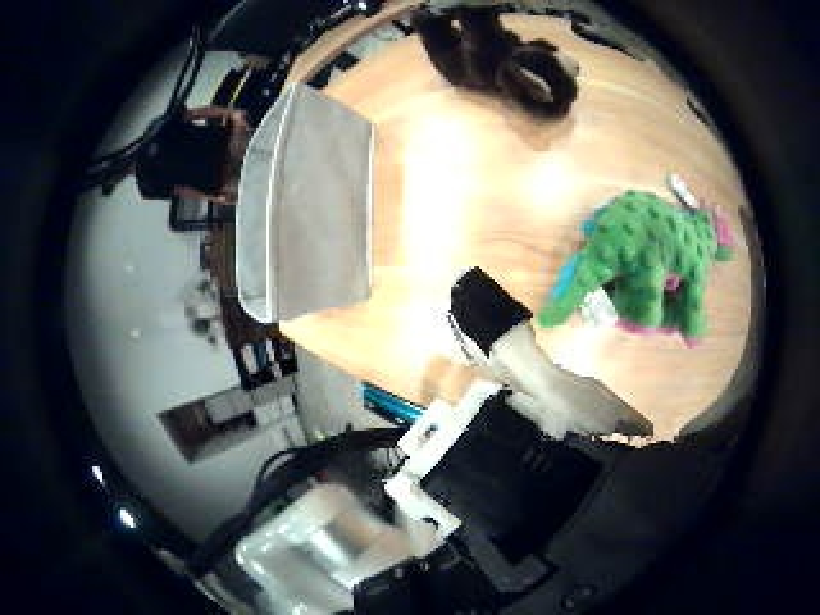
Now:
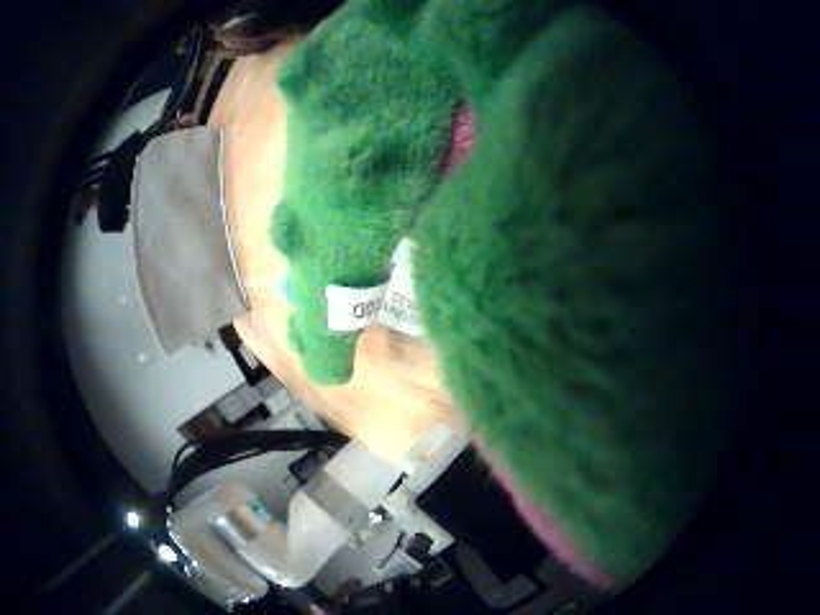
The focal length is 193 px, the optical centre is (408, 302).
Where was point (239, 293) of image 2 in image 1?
[366, 280]
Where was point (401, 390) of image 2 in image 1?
[573, 340]
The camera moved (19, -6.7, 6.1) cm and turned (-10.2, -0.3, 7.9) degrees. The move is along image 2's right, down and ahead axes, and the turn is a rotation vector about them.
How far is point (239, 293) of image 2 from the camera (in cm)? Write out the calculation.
Same point in image 1: (366, 280)
Lens distortion: too large to triangulate
Depth by eye ~ 24.2 cm
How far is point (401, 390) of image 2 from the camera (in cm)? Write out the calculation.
Same point in image 1: (573, 340)
Lens distortion: too large to triangulate
Depth by eye ~ 11.2 cm
